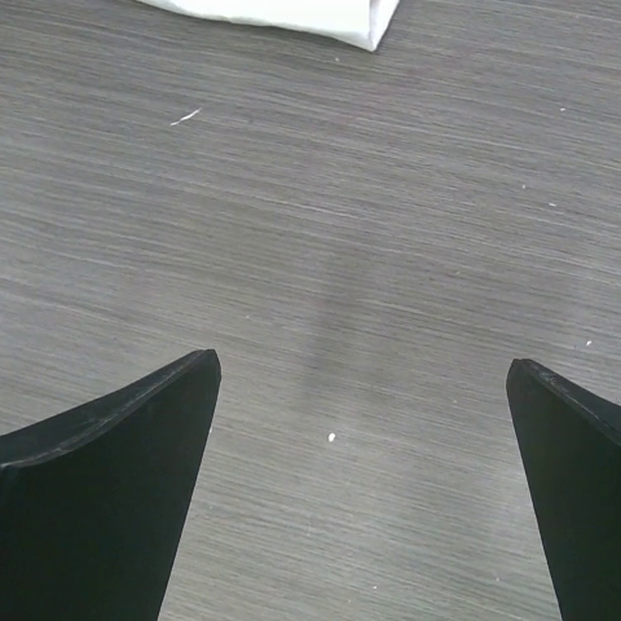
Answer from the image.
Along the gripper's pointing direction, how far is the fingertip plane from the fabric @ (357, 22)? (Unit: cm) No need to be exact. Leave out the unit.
25
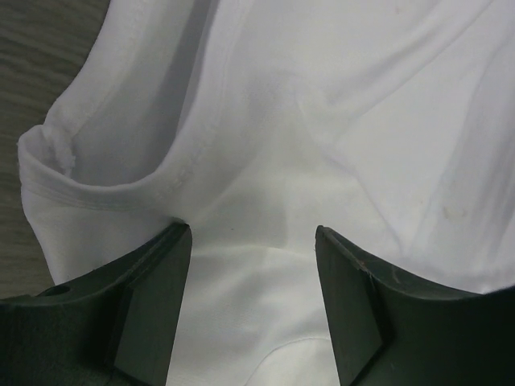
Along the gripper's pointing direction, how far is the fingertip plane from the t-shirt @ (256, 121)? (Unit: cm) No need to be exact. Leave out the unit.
4
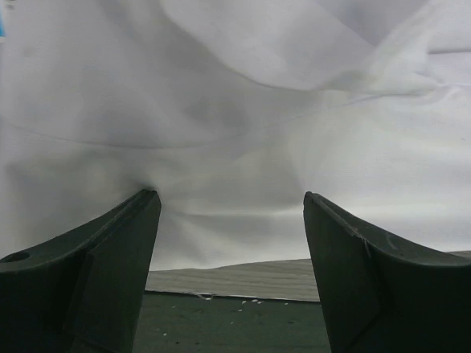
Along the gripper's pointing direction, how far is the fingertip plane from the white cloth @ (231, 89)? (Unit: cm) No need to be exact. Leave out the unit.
3
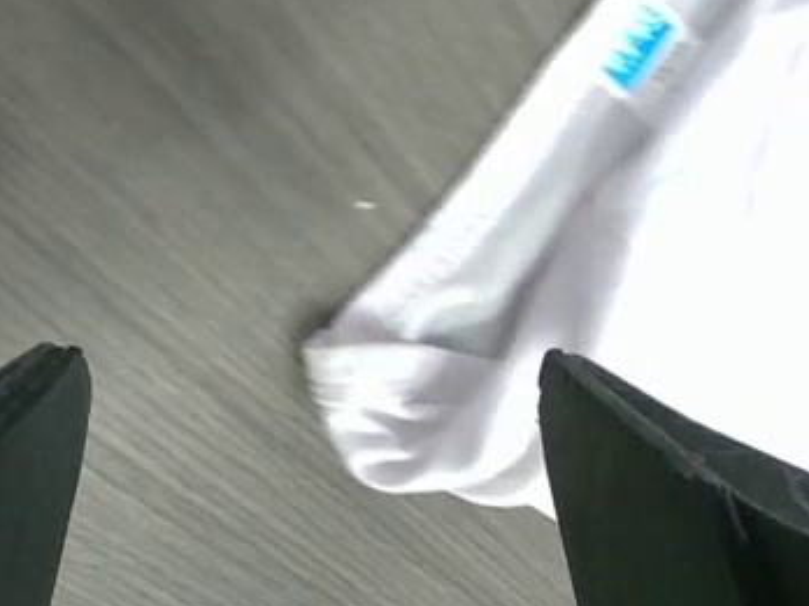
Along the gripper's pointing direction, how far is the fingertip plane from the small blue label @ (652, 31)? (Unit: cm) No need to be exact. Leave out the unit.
11
